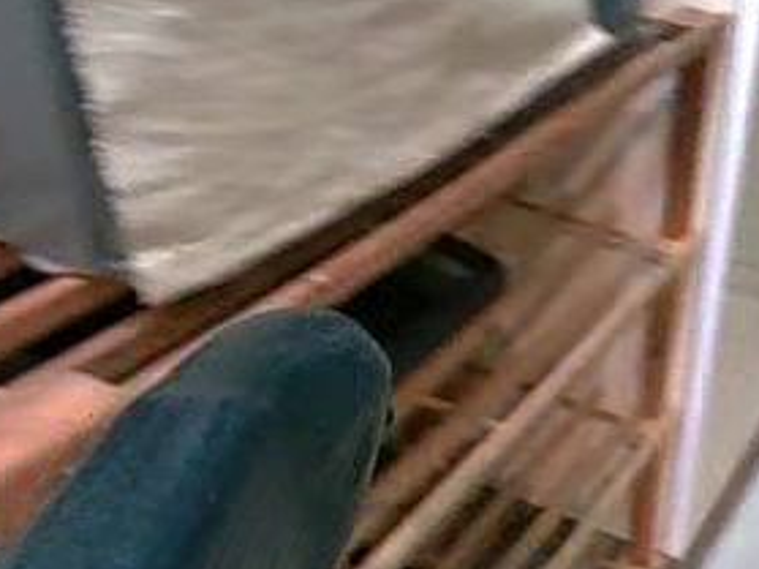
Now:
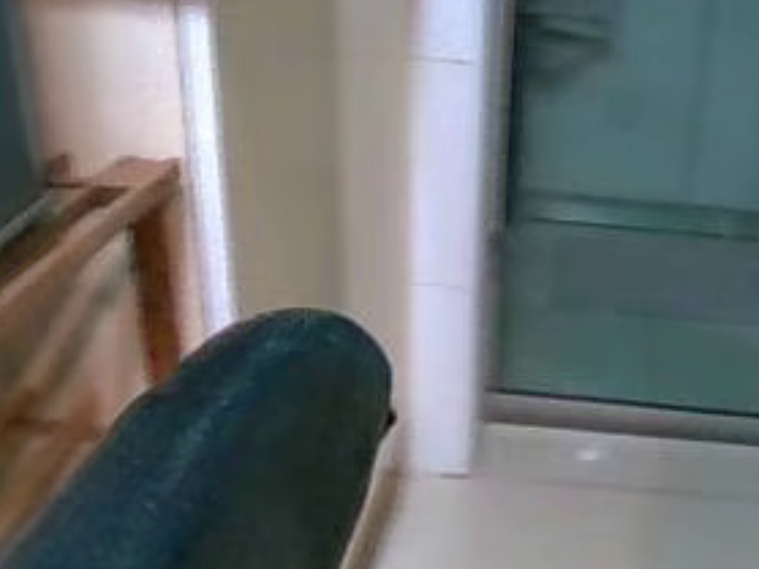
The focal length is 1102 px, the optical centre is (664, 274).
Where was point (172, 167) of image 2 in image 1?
[721, 20]
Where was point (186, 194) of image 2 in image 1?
[726, 47]
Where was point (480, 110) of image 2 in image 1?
out of view
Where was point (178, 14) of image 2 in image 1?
out of view
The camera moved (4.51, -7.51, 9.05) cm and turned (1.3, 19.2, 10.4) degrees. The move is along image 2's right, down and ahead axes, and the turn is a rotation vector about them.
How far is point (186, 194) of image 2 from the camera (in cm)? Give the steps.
Match in image 1: (726, 47)
Lens distortion: small
Corrected for the turn = (726, 47) rotated by (-1.3, -19.2, -10.4) degrees = (309, 90)
Shift in x = 309 - 186 = 123 px
Pixels from centre = 309 - 664 = -355 px
Depth = (focal length * move right - pixels from centre * move ahead) / shift = (1102 * 4.51 - (-355) * 9.05) / 123 = (4970.02 - (-3212.75)) / 123 = 8182.77 / 123 = 66.5 cm
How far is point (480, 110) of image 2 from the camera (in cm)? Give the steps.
Match in image 1: out of view, so can't triangulate
Depth by eye ~ 109.5 cm
